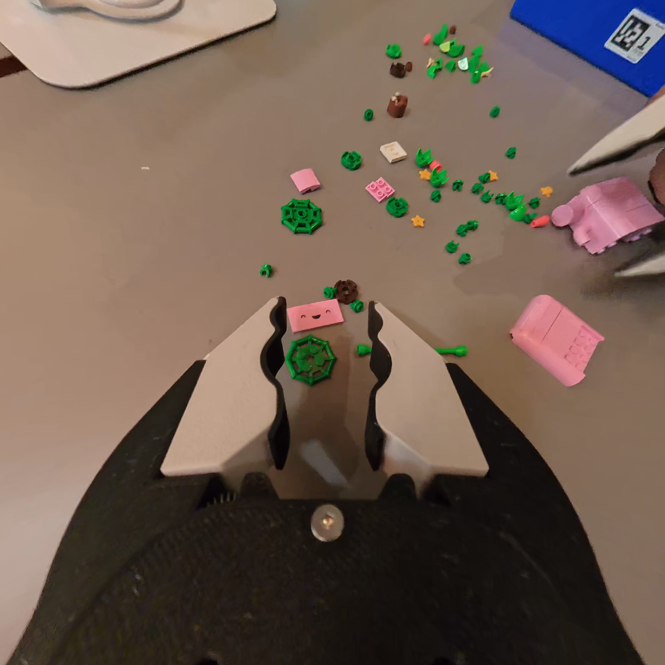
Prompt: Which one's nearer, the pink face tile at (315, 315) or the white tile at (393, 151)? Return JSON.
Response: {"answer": "pink face tile"}

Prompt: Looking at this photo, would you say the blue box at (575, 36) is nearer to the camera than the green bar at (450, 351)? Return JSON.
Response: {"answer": false}

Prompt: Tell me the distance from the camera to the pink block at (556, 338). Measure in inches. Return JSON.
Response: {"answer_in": 7.1}

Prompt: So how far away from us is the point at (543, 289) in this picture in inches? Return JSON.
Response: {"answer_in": 8.1}

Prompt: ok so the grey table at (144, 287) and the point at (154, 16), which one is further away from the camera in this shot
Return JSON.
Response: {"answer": "point at (154, 16)"}

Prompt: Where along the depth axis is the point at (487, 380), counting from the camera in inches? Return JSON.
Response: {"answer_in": 6.9}

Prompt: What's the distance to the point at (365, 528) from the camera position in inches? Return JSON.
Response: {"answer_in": 1.9}

